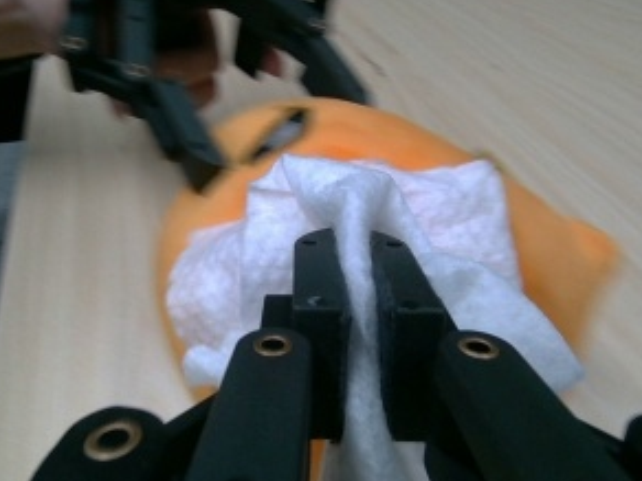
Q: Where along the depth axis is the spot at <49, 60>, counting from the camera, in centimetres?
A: 41.5 centimetres, roughly.
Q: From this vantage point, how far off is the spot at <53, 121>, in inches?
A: The camera is 13.4 inches from the spot at <53, 121>.
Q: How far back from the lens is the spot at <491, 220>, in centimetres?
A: Estimated at 12.1 centimetres.
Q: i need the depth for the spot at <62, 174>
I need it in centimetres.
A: Roughly 29.4 centimetres from the viewpoint.
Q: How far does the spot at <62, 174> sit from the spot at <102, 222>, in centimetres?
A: That's roughly 6.2 centimetres.
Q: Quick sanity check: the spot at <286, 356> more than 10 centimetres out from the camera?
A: no
